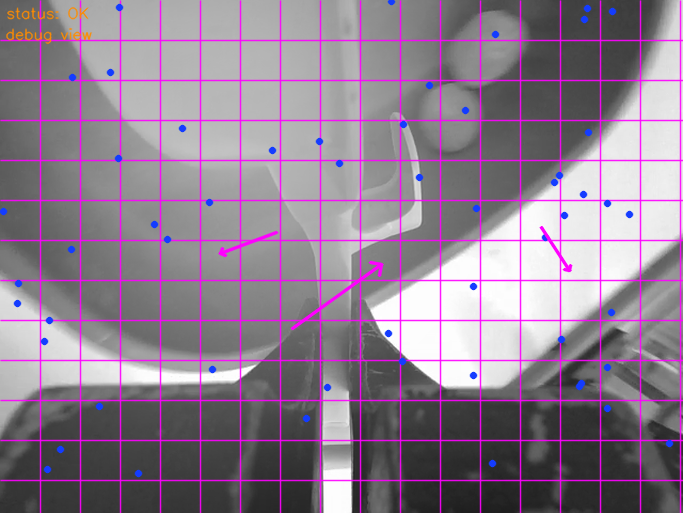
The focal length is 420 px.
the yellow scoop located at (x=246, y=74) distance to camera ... 64 millimetres.
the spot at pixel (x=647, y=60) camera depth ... 177 millimetres.
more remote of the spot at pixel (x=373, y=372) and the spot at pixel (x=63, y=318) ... The spot at pixel (x=63, y=318).
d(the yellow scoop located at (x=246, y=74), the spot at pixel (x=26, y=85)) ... 114 millimetres.
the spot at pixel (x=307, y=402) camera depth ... 71 millimetres.
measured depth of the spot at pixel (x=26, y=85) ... 132 millimetres.
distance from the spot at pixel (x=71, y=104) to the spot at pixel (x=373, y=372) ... 135 millimetres.
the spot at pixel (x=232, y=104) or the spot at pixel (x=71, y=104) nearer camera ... The spot at pixel (x=232, y=104).
